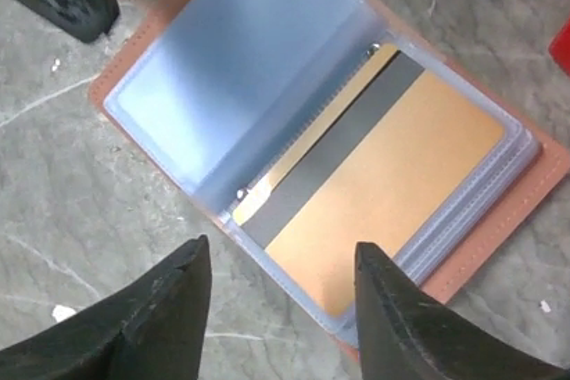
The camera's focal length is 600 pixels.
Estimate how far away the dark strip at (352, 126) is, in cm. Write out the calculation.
Actual size ≈ 8.5 cm
Edges: (252, 238), (412, 60)
Size in pixels = √((412 - 252)² + (238 - 60)²) = 239 px
Distance = focal length · actual size / size in pixels = 600 · 8.5 / 239 = 21.3 cm
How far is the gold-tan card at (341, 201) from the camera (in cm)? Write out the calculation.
Actual size ≈ 8.6 cm
Edges: (282, 268), (449, 84)
Size in pixels = √((449 - 282)² + (268 - 84)²) = 248 px
Distance = focal length · actual size / size in pixels = 600 · 8.6 / 248 = 20.8 cm
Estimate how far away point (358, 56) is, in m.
0.220
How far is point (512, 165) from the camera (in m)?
0.201
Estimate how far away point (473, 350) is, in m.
0.080
